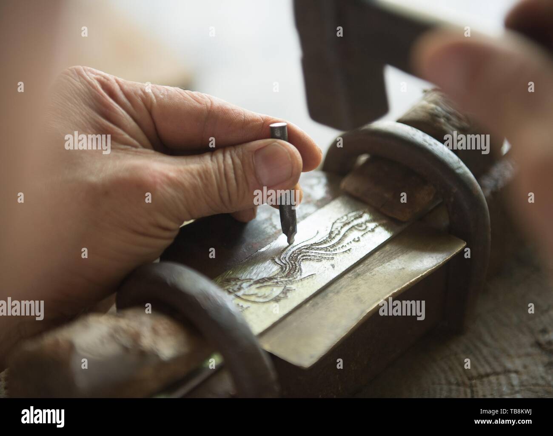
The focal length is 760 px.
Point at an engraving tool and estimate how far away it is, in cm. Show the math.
Position in the image: (287, 196)
Edges: (278, 123), (291, 243)
Span in the image = √((291 - 278)² + (243 - 123)²) = 121 px
Real span ≈ 5.6 cm
Distance from the camera = focal length × real span / span in the image = 760 × 5.6 / 121 = 35.2 cm
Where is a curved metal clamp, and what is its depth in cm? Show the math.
Position in the image: (449, 190)
Edges: (377, 121), (484, 282)
Span in the image = √((484 - 377)² + (282 - 121)²) = 193 px
Real span ≈ 9.2 cm
Distance from the camera = focal length × real span / span in the image = 760 × 9.2 / 193 = 36.2 cm
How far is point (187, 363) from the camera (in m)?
0.29
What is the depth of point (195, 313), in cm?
28.9
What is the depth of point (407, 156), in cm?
36.8
